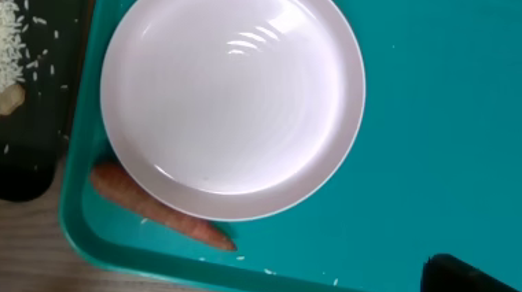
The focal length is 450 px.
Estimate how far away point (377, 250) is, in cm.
36.6
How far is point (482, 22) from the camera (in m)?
0.334
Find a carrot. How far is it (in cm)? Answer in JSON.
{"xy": [113, 181], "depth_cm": 32.1}
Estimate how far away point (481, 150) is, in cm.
35.3
